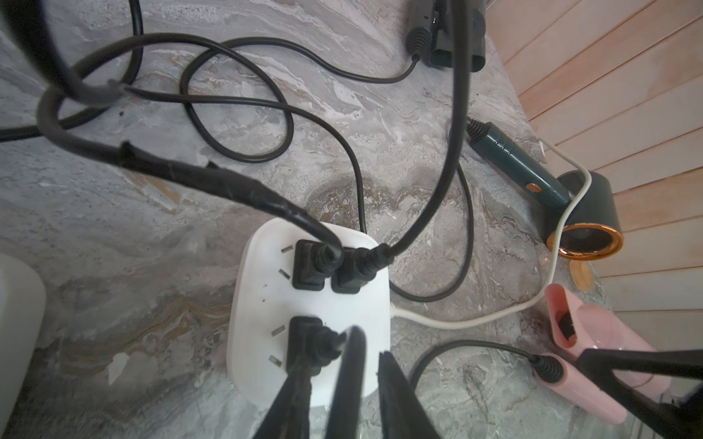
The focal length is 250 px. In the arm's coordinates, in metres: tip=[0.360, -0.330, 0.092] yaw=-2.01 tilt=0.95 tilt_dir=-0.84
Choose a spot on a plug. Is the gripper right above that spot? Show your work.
Plug: pixel (304, 342)
Spot straight below the gripper: (345, 363)
Error right in the picture ≈ -0.006 m
Error up in the picture ≈ 0.006 m
Picture right, in the arm's axes = (cos(yaw), sin(yaw)) = (cos(-2.01), sin(-2.01)) = (-0.425, -0.905)
Picture up, in the arm's axes = (-sin(yaw), cos(yaw)) = (0.905, -0.425)
Move = error right × picture right + error up × picture up = -0.006 × (-0.425, -0.905) + 0.006 × (0.905, -0.425) = (0.008, 0.003) m
Goal = tip + move = (0.360, -0.330) + (0.008, 0.003) = (0.368, -0.327) m
Length of the move = √(0.008² + 0.003²) = 0.009 m
Lined up (within 0.02 m)? 0.009 < 0.02, so yes
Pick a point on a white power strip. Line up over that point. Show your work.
White power strip: pixel (266, 304)
Spot straight below the gripper: (345, 363)
Error right in the picture ≈ -0.023 m
Error up in the picture ≈ 0.022 m
Picture right, in the arm's axes = (cos(yaw), sin(yaw)) = (cos(-2.01), sin(-2.01)) = (-0.425, -0.905)
Picture up, in the arm's axes = (-sin(yaw), cos(yaw)) = (0.905, -0.425)
Move = error right × picture right + error up × picture up = -0.023 × (-0.425, -0.905) + 0.022 × (0.905, -0.425) = (0.030, 0.011) m
Goal = tip + move = (0.360, -0.330) + (0.030, 0.011) = (0.390, -0.319) m
Length of the move = √(0.030² + 0.011²) = 0.032 m
Lined up before the move (within 0.02 m)? 0.032 ≥ 0.02, so no
